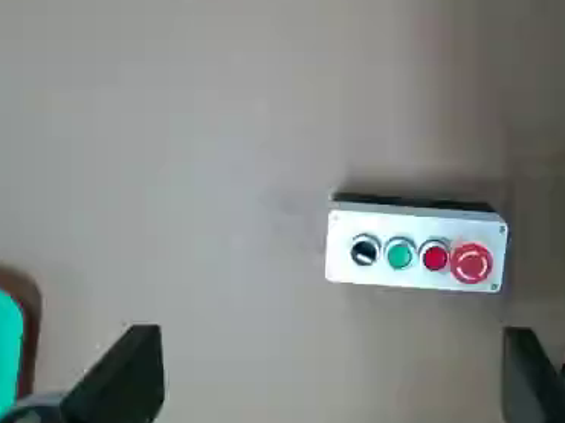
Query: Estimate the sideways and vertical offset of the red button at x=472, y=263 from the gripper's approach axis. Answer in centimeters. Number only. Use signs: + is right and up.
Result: +9.8, -10.6
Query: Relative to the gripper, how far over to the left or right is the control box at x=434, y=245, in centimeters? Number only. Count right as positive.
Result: +6.4
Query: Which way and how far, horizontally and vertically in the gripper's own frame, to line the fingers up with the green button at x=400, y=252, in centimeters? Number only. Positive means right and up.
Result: +3.3, -9.8
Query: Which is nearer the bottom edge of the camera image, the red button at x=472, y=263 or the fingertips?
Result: the fingertips
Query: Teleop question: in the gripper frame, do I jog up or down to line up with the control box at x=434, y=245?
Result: down
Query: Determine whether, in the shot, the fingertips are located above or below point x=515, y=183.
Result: below
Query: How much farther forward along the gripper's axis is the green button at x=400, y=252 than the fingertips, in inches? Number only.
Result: 15.3
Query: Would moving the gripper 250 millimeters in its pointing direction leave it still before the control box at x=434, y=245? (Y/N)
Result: Y
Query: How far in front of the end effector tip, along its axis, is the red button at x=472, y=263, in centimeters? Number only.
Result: 37.9
